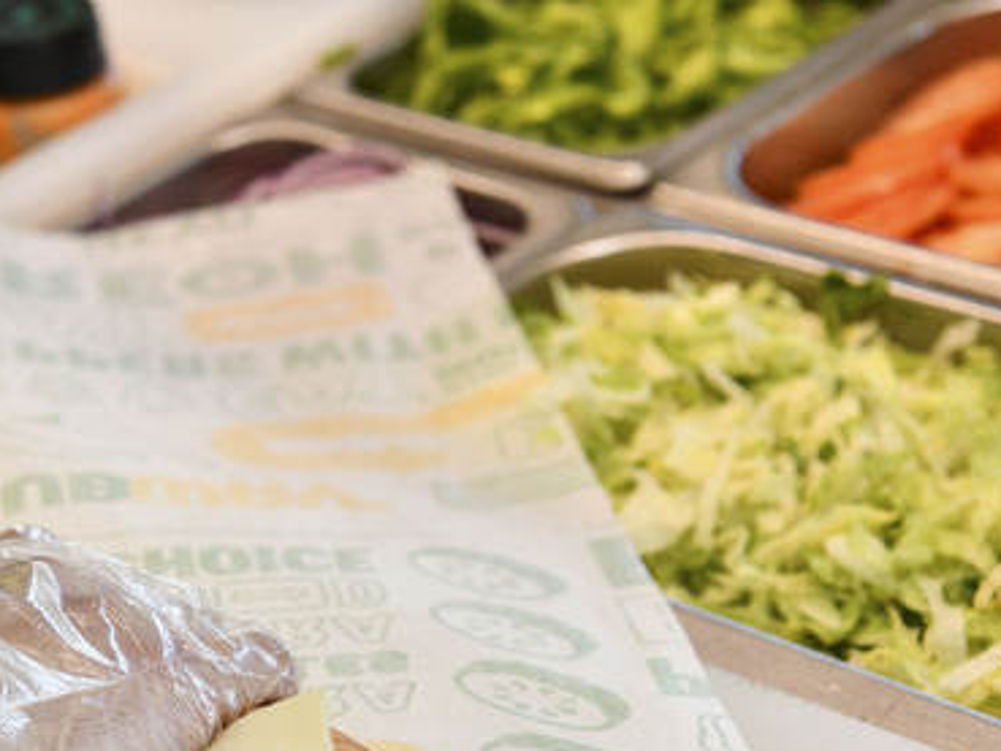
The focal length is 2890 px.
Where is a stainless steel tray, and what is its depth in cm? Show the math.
Position in the image: (302, 136)
Edges: (161, 164), (595, 212)
Size in pixels = √((595 - 161)² + (212 - 164)²) = 437 px
True size ≈ 15.4 cm
Distance = focal length · true size / size in pixels = 2890 · 15.4 / 437 = 101.8 cm
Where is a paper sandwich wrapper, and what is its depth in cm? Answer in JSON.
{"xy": [291, 516], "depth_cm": 78.2}
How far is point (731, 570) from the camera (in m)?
0.791
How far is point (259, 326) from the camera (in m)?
0.879
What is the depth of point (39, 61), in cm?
102.2
